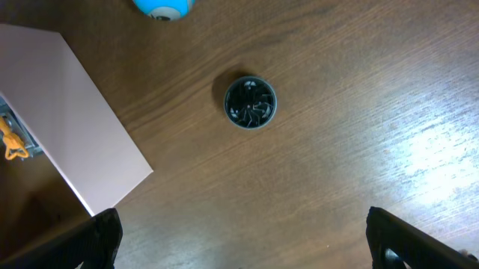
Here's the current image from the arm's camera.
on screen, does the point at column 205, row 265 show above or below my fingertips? Below.
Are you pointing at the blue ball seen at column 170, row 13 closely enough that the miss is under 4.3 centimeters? No.
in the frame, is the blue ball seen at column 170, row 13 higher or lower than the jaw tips Higher.
